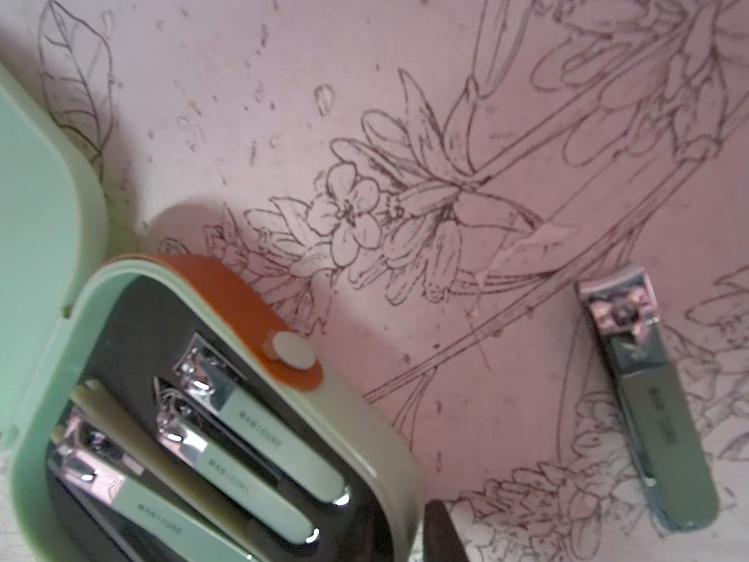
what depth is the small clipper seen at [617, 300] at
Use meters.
0.080 m
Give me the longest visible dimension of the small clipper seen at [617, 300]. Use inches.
2.1 in
